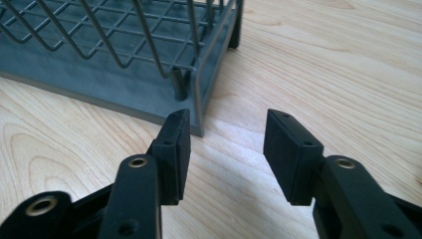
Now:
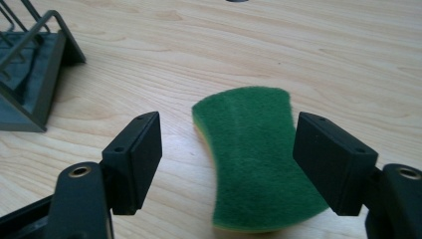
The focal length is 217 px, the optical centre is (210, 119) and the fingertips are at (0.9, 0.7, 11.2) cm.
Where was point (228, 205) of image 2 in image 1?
out of view
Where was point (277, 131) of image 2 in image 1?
out of view
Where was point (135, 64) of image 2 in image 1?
[304, 63]
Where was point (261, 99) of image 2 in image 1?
out of view
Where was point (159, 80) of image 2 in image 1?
[341, 92]
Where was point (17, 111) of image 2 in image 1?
[194, 111]
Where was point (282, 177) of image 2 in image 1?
out of view
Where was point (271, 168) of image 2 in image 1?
out of view
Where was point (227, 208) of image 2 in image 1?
out of view
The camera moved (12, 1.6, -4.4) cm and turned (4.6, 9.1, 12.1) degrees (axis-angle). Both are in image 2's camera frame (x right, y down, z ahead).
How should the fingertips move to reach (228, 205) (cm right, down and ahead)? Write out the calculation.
In image 1: out of view, so can't triangulate
Depth by eye ~ 12.7 cm
Right of the camera = (x - centre x) * depth / focal length = (228 - 210) * 12.7 / 217 = 1.1 cm
Down from the camera = (y - centre y) * depth / focal length = (205 - 119) * 12.7 / 217 = 5.0 cm
From the fingertips = (right, down, depth) - fingertips = (1.1, 5.0, 12.7) - (0.9, 0.7, 11.2) = (0.2, 4.3, 1.5) cm
Would the fingertips close on that exact spot? no
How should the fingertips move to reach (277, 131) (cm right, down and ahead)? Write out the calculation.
In image 1: out of view, so can't triangulate
Depth by eye ~ 14.7 cm
Right of the camera = (x - centre x) * depth / focal length = (277 - 210) * 14.7 / 217 = 4.5 cm
Down from the camera = (y - centre y) * depth / focal length = (131 - 119) * 14.7 / 217 = 0.8 cm
From the fingertips = (right, down, depth) - fingertips = (4.5, 0.8, 14.7) - (0.9, 0.7, 11.2) = (3.6, 0.1, 3.5) cm
Would the fingertips close on that exact spot? no
